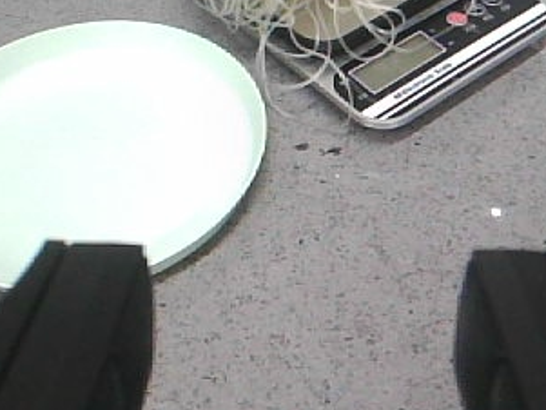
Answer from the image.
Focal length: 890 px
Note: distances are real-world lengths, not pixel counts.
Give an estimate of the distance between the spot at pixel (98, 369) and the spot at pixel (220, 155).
14.2 inches.
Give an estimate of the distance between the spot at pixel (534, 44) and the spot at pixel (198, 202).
8.6 inches.
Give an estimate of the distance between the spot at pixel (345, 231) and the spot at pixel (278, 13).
5.3 inches.
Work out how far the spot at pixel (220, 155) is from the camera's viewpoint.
17.7 inches.
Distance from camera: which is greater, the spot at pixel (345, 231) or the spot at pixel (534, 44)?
The spot at pixel (534, 44).
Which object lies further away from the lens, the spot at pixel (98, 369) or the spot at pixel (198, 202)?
The spot at pixel (198, 202).
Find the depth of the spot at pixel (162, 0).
21.8 inches.
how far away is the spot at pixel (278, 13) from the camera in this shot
19.0 inches.
